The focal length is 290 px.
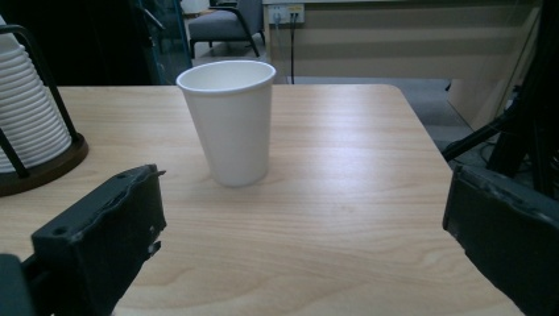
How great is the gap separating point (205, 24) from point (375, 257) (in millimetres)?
3329

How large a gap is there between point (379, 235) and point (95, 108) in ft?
1.387

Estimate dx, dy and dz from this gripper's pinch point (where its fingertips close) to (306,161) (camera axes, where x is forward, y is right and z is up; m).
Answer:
(0.165, 0.018, 0.003)

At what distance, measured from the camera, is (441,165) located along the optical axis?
0.262m

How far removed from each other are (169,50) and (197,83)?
1.673 meters

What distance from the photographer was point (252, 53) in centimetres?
339.2

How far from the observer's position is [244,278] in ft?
0.572

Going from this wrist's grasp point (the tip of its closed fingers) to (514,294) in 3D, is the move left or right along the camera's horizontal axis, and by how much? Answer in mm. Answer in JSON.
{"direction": "right", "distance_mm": 45}

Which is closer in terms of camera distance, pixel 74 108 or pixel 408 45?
pixel 74 108

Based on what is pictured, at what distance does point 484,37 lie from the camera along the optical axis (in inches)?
51.47

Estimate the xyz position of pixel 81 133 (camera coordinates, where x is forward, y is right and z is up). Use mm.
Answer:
(350, -243, 30)

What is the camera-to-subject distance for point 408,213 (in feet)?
0.698

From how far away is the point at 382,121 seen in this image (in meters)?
0.338

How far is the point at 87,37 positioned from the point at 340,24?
44.30 inches

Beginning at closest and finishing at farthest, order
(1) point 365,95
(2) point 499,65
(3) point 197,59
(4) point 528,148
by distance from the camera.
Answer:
(1) point 365,95 → (4) point 528,148 → (2) point 499,65 → (3) point 197,59

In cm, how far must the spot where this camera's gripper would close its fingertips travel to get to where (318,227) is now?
10.5

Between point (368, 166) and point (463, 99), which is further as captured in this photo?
point (463, 99)

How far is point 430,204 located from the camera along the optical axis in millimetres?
220

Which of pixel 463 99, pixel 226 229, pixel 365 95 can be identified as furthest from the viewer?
pixel 463 99

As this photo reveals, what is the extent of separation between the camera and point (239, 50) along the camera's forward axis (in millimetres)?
3552

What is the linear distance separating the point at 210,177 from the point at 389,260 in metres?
0.163

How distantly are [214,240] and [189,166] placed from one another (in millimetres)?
102

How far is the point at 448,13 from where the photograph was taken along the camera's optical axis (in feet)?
4.177

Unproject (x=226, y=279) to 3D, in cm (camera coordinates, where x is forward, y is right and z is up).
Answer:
(17.4, -3.2, -7.4)

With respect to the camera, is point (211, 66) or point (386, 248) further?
point (211, 66)

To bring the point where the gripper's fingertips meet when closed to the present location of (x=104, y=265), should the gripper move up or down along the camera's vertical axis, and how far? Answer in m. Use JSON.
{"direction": "down", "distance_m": 0.017}

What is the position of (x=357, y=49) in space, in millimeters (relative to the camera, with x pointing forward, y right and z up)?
(1407, 390, 534)
